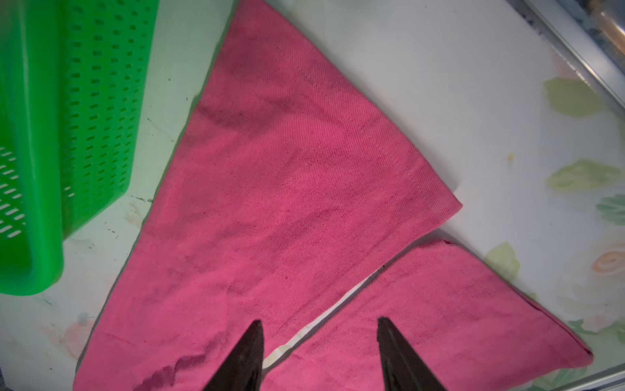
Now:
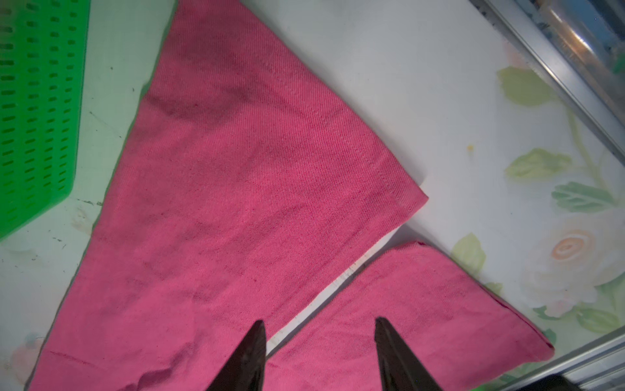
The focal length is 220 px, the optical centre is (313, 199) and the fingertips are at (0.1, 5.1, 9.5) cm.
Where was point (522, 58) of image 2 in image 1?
[570, 67]
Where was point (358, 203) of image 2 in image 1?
[389, 208]
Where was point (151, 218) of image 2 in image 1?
[194, 216]
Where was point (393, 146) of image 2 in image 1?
[428, 154]
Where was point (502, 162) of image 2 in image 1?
[543, 172]
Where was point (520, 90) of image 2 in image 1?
[568, 100]
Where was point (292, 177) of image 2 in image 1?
[326, 182]
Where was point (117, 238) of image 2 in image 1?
[163, 233]
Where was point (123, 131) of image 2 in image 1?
[175, 137]
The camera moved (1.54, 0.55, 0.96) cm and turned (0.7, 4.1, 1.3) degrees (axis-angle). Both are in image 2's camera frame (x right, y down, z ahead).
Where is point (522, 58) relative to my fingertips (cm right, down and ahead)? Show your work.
Match in image 1: (570, 67)
Lens distortion: small
Without the rotation = (570, 67) rotated by (-0.7, -4.1, -1.3) degrees = (531, 75)
Shift in y = 75 - 58 = 17 px
Pixels from centre = 75 - 199 = -124 px
Depth = (focal length * move down - pixels from centre * move ahead) / shift = (220 * 0.55 - (-124) * 0.96) / 17 = (121 - (-119.04)) / 17 = 240.04 / 17 = 14.1 cm
Right of the camera ~ 13.5 cm
Down from the camera ~ -8.5 cm
Offset = (right, down, depth) - fingertips = (13.5, -8.5, 14.1) - (0.1, 5.1, 9.5) = (13.4, -13.6, 4.6) cm
Would closing now pinch that exact spot? no
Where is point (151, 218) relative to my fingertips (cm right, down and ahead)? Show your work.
Match in image 1: (194, 216)
Lens distortion: small
Without the rotation = (194, 216) rotated by (-0.7, -4.1, -1.3) degrees = (173, 222)
Shift in x = 173 - 151 = 22 px
Pixels from centre = 173 - 313 = -140 px
Depth = (focal length * move right - pixels from centre * move ahead) / shift = (220 * 1.54 - (-140) * 0.96) / 22 = (338.8 - (-134.4)) / 22 = 473.2 / 22 = 21.5 cm
Right of the camera ~ -15.9 cm
Down from the camera ~ 1.7 cm
Offset = (right, down, depth) - fingertips = (-15.9, 1.7, 21.5) - (0.1, 5.1, 9.5) = (-16.0, -3.4, 12.0) cm
Would closing now pinch that exact spot? no
